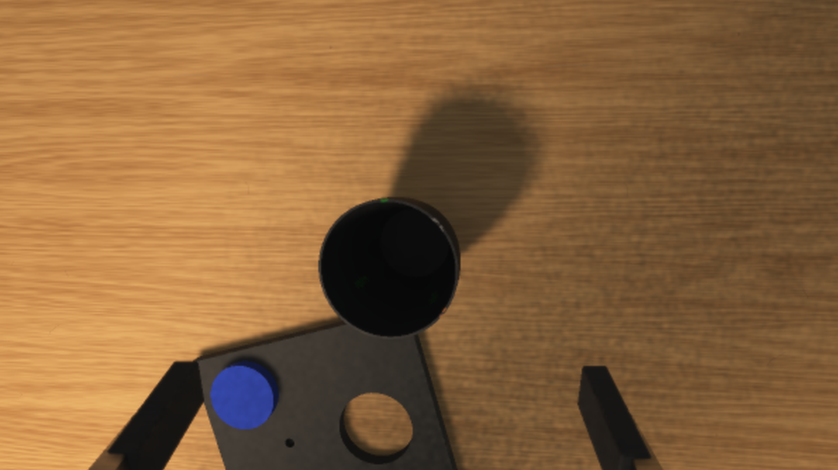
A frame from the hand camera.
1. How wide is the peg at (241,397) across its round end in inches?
1.7 in
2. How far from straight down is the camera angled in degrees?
12 deg
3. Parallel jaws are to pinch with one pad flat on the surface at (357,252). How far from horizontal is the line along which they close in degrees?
10 deg
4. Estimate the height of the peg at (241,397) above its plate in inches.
0.3 in
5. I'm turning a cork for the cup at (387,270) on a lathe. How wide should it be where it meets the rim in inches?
2.7 in
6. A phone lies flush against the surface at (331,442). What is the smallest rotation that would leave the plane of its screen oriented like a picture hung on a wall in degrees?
90 deg
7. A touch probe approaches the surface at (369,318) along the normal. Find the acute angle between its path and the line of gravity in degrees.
87 deg
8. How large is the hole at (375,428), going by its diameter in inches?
2.0 in
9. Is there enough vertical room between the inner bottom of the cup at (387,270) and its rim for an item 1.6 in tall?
Yes
